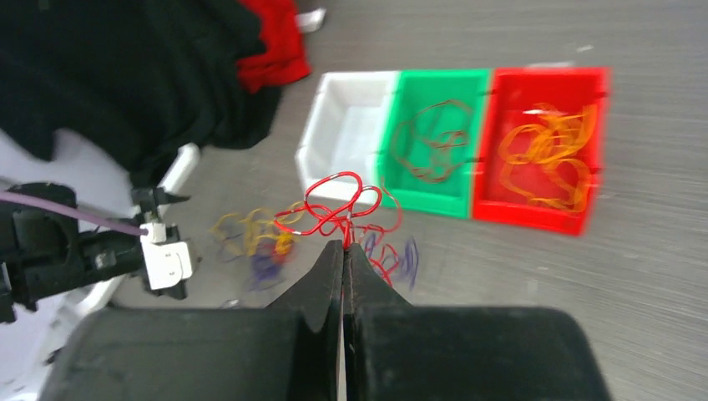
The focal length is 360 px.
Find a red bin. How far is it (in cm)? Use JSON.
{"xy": [537, 177], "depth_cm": 44.7}
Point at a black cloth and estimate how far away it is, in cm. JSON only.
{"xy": [118, 66], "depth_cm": 56.0}
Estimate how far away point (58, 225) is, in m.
0.343
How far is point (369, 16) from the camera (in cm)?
65.4
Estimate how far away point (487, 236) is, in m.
0.457
